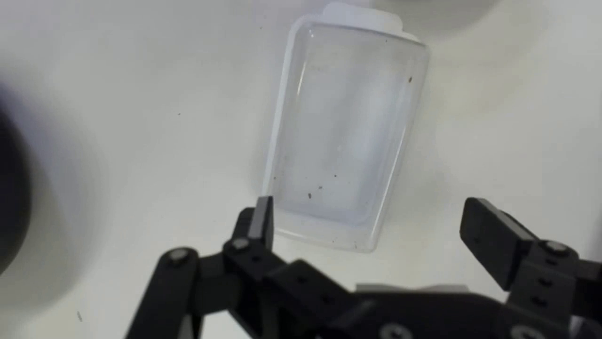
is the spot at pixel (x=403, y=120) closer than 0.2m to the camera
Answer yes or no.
no
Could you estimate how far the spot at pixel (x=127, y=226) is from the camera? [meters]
0.319m
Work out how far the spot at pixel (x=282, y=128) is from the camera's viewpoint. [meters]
0.289m
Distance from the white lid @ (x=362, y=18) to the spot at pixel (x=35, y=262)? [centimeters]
37.2cm
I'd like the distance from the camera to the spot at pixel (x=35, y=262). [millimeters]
333mm
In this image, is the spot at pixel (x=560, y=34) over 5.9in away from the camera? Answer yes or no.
yes
